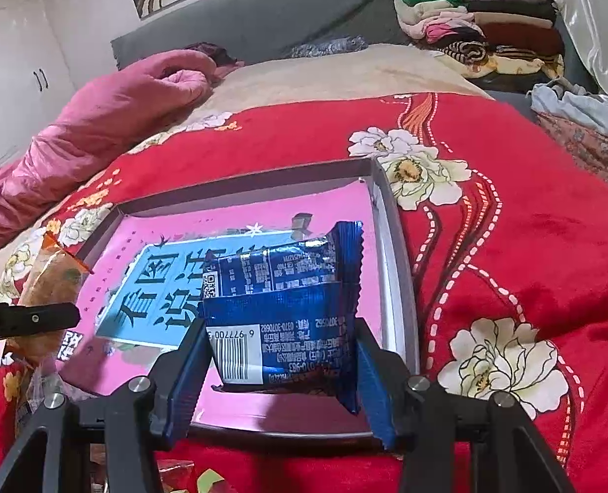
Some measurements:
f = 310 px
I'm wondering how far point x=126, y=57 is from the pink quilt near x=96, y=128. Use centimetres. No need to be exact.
Straight line: 179 centimetres.

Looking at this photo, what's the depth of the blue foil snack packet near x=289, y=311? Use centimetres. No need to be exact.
Looks like 10 centimetres.

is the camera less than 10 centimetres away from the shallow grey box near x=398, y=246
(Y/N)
N

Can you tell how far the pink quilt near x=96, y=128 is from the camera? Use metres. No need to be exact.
The pink quilt near x=96, y=128 sits about 0.60 metres away.

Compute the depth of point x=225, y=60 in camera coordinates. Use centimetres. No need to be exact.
Depth: 161 centimetres.

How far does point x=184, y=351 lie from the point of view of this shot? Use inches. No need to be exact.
Roughly 3 inches from the viewpoint.

